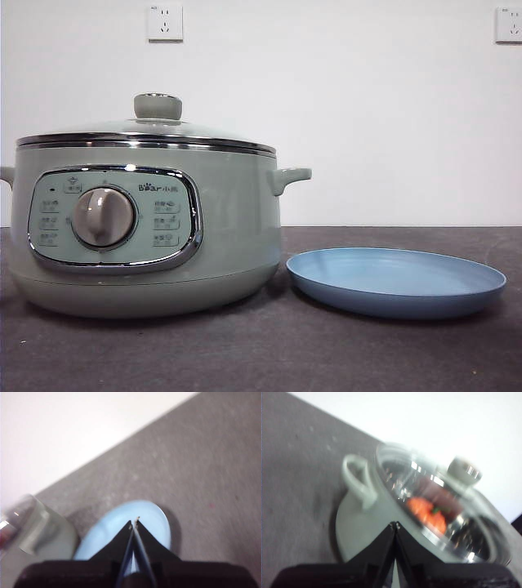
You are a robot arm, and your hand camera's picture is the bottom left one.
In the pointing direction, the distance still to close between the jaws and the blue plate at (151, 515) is 18.5 centimeters.
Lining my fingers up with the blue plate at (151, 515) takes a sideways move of 3.3 centimeters to the right.
